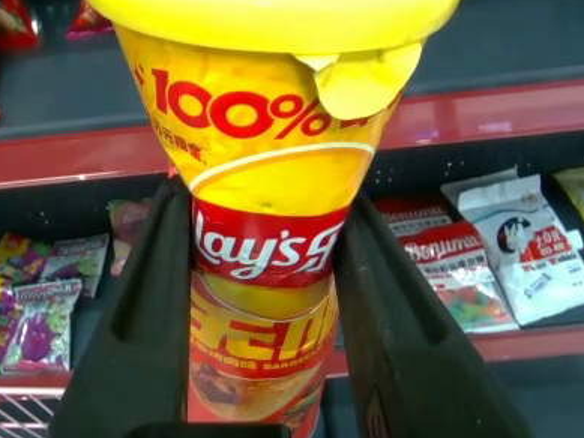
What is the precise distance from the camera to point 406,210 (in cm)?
86.0

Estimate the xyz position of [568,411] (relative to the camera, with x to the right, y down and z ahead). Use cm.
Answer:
(55.6, 39.3, 107.3)

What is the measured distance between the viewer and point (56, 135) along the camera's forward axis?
1.248 ft

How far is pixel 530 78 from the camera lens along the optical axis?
1.349 ft

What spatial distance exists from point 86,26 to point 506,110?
0.420 metres

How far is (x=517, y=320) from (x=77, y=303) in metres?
0.660

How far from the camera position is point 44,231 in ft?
2.783

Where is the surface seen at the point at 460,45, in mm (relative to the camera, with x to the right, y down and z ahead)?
(148, -154, 451)

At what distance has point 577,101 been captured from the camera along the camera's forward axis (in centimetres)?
41.9

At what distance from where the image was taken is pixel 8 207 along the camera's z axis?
2.615 ft

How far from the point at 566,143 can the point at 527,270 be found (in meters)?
0.278

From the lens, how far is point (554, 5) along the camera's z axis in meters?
0.505

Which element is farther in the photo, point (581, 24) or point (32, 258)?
point (32, 258)

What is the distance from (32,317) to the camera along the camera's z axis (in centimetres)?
69.6

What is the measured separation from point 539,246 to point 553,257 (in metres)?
0.023

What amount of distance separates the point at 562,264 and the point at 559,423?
468 mm

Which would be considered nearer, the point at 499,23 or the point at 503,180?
the point at 499,23

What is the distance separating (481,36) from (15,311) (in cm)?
73.5

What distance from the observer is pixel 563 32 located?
0.462 metres

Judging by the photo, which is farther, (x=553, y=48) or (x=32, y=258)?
(x=32, y=258)

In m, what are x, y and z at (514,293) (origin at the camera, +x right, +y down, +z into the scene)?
(0.319, 0.108, 0.754)
